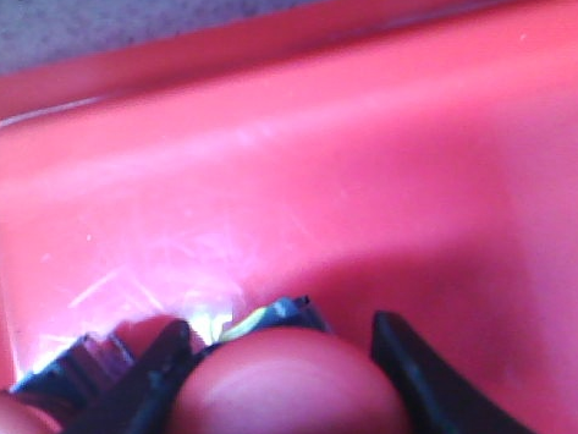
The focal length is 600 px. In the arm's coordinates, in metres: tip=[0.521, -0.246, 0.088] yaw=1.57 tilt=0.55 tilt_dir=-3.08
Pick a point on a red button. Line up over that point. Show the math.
Red button: at (290, 422)
Where the gripper would land: (294, 365)
Offset right in the image ≈ 0.000 m
Offset up in the image ≈ -0.005 m
Image right, in the arm's axes = (cos(yaw), sin(yaw)) = (cos(1.57), sin(1.57)) = (0.001, 1.000)
Image up, in the arm's axes = (-sin(yaw), cos(yaw)) = (-1.000, 0.001)
Move = offset right · image right + offset up · image up = 0.000 · (0.001, 1.000) + (-0.005) · (-1.000, 0.001) = (0.005, 0.000) m
Goal = tip + move = (0.521, -0.246) + (0.005, 0.000) = (0.526, -0.246) m
Distance to move = √(0.005² + 0.000²) = 0.005 m
Lined up before the move (within 0.02 m)? 0.005 < 0.02, so yes
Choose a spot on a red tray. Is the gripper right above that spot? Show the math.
Red tray: at (380, 152)
Where the gripper would land: (294, 365)
Offset right in the image ≈ 0.025 m
Offset up in the image ≈ 0.057 m
Image right, in the arm's axes = (cos(yaw), sin(yaw)) = (cos(1.57), sin(1.57)) = (0.001, 1.000)
Image up, in the arm's axes = (-sin(yaw), cos(yaw)) = (-1.000, 0.001)
Move = offset right · image right + offset up · image up = 0.025 · (0.001, 1.000) + 0.057 · (-1.000, 0.001) = (-0.057, 0.025) m
Goal = tip + move = (0.521, -0.246) + (-0.057, 0.025) = (0.464, -0.221) m
Distance to move = √((-0.057)² + 0.025²) = 0.062 m
Lined up (within 0.02 m)? 0.062 ≥ 0.02, so no
